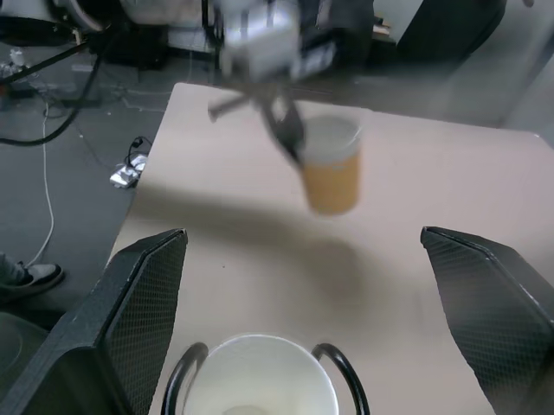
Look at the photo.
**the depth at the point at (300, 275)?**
Around 13.9 inches.

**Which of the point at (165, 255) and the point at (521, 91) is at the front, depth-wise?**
The point at (165, 255).

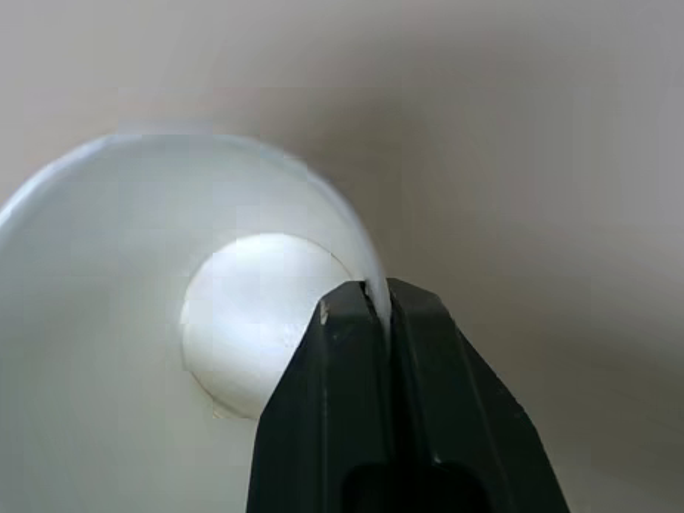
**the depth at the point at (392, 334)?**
Around 3.1 inches.

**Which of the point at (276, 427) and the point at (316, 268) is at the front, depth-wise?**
The point at (276, 427).

